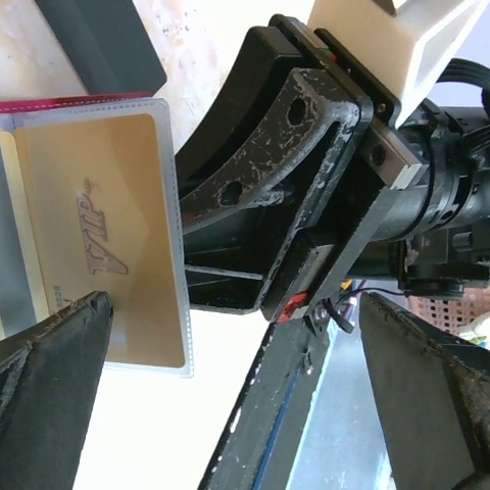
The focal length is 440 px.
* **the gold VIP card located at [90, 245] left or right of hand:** left
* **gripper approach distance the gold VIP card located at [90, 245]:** 0.5 inches
